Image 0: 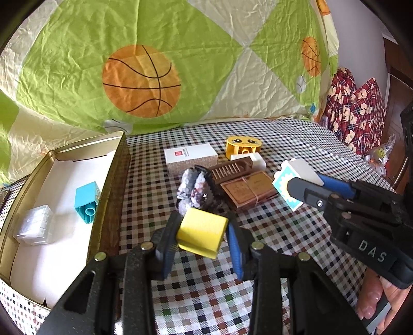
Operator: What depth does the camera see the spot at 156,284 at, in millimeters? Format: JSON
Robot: {"answer_mm": 115}
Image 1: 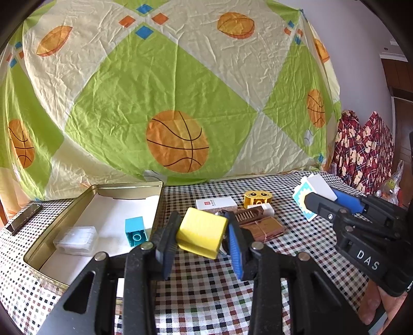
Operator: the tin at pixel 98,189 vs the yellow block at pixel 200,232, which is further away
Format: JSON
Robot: {"answer": "tin"}
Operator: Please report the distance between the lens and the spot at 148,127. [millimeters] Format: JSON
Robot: {"answer_mm": 347}
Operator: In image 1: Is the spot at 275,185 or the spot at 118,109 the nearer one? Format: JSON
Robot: {"answer": "spot at 118,109"}
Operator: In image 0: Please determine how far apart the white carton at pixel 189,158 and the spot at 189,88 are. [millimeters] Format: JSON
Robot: {"answer_mm": 173}
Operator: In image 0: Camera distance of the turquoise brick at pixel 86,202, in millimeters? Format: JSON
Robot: {"answer_mm": 142}
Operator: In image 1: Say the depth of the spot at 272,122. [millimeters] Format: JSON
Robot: {"answer_mm": 437}
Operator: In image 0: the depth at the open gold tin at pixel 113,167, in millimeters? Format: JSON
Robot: {"answer_mm": 176}
